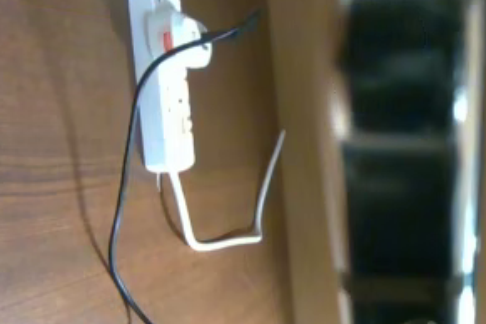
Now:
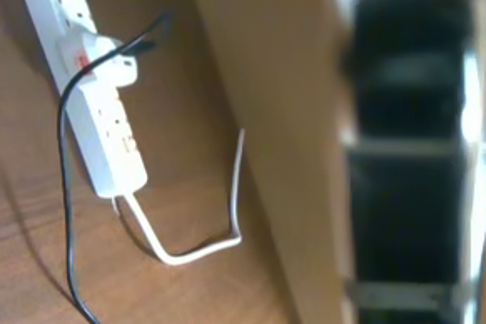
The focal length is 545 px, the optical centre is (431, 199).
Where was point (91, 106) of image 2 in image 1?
[161, 81]
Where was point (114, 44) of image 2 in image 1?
[199, 28]
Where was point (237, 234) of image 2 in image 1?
[258, 233]
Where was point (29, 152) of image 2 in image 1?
[96, 113]
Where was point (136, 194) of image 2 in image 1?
[180, 174]
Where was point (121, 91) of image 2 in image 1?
[189, 72]
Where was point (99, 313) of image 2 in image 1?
[125, 284]
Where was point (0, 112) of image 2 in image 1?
[81, 70]
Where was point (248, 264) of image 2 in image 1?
[261, 265]
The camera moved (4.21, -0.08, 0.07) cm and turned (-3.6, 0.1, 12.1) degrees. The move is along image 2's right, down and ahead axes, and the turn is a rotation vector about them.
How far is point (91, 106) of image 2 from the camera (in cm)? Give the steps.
Match in image 1: (161, 81)
Lens distortion: too large to triangulate
Depth by eye ≈ 51.5 cm
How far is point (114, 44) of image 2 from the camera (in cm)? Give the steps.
Match in image 1: (199, 28)
Lens distortion: small
Corrected for the turn = (199, 28) rotated by (3.6, -0.1, -12.1) degrees = (158, 44)
Disparity in x = 158 − 114 = 44 px
Pixels from centre = 158 − 431 = -273 px
Depth = (focal length × move right − pixels from centre × move ahead) / disparity = (545 × 4.21 − (-273) × 0.07) / 44 = (2294.45 − (-19.11)) / 44 = 2313.56 / 44 = 52.6 cm
